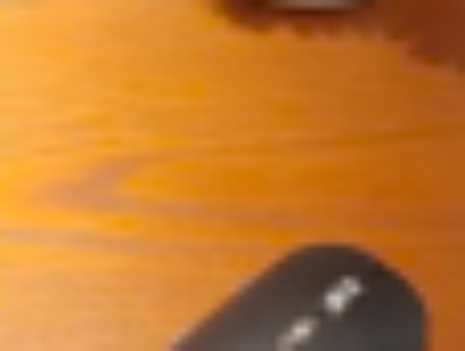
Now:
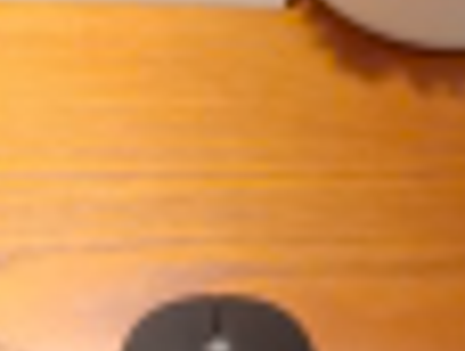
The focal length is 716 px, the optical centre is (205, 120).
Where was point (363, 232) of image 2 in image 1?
[259, 127]
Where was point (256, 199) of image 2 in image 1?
[171, 112]
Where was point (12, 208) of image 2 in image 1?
out of view
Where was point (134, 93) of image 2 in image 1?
[70, 54]
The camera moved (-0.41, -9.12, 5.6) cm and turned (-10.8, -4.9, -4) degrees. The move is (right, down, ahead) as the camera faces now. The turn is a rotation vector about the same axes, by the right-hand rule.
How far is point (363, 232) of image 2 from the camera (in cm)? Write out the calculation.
Match in image 1: (259, 127)
Lens distortion: small
With the camera's turn undone = (259, 127) rotated by (10.8, 4.9, 4) degrees = (327, -4)
Parallax in y = -4 - 232 = -236 px
Pixels from centre = -4 - 120 = -124 px
Depth = (focal length * move down - pixels from centre * move ahead) / parallax = (716 * (-9.12) - (-124) * 5.6) / (-236) = (-6529.92 - (-694.4)) / (-236) = -5835.52 / (-236) = 24.7 cm
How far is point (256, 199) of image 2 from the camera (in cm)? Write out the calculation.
Match in image 1: (171, 112)
Lens distortion: small
With the camera's turn undone = (171, 112) rotated by (10.8, 4.9, 4) degrees = (238, -25)
Parallax in y = -25 - 199 = -224 px
Pixels from centre = -25 - 120 = -145 px
Depth = (focal length * move down - pixels from centre * move ahead) / parallax = (716 * (-9.12) - (-145) * 5.6) / (-224) = (-6529.92 - (-812)) / (-224) = -5717.92 / (-224) = 25.5 cm
